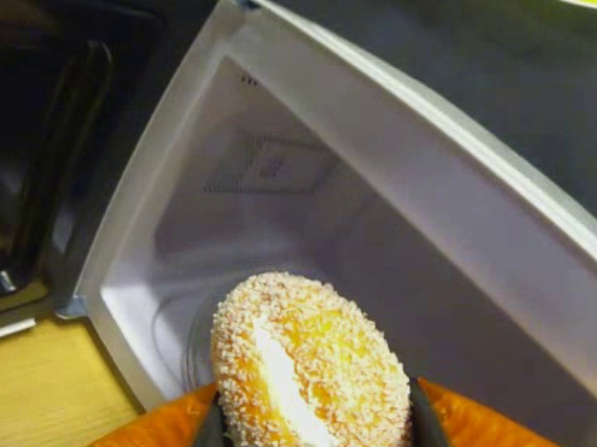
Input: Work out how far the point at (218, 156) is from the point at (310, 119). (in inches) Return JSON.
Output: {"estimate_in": 3.8}
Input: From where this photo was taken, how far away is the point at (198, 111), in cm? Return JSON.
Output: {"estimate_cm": 19.6}
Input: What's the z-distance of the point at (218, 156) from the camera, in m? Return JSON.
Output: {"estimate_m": 0.238}
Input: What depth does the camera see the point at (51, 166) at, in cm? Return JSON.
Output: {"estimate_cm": 17.9}
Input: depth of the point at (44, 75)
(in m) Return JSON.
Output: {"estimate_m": 0.139}
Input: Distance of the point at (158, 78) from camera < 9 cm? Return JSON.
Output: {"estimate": false}
